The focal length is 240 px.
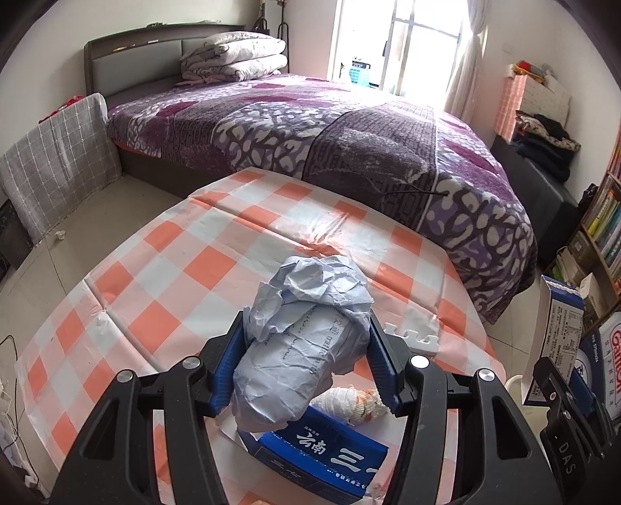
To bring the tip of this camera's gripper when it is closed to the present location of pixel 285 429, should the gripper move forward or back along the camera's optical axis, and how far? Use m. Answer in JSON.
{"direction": "forward", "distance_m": 0.030}

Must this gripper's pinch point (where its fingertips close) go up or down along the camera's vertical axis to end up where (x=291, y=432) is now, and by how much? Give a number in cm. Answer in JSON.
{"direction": "down", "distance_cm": 11.0}

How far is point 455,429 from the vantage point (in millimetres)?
179

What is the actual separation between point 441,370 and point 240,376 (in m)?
0.071

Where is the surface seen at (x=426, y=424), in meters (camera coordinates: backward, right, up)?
(-0.045, 0.031, -0.043)

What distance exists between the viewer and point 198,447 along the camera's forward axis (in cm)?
3.9

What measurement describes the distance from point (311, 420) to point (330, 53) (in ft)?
8.836

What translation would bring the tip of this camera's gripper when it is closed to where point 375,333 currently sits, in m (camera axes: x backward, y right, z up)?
(0.040, 0.028, 0.004)

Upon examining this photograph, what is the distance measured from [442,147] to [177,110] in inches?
33.50

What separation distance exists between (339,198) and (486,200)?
303mm

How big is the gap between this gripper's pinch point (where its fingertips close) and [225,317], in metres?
0.163

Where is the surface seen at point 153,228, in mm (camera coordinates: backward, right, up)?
(-342, -257, 48)

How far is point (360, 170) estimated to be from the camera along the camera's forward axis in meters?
0.434

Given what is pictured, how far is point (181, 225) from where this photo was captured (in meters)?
0.347

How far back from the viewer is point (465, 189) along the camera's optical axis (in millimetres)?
375

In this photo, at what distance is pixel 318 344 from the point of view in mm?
79

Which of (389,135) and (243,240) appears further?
(389,135)

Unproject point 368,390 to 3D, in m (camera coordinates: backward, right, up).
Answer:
(-0.212, 0.064, -0.136)

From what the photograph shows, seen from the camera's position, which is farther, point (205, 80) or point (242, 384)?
point (205, 80)

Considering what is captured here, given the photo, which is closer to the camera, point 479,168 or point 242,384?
point 242,384

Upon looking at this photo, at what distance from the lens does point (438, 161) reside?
446mm

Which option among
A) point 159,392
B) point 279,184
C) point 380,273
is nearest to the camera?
point 159,392

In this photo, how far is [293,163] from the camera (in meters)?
0.486

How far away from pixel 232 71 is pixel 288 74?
672 millimetres

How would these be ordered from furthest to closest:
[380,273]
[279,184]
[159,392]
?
[279,184], [380,273], [159,392]

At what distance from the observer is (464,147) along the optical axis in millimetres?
601

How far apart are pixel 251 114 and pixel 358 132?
11.45 inches
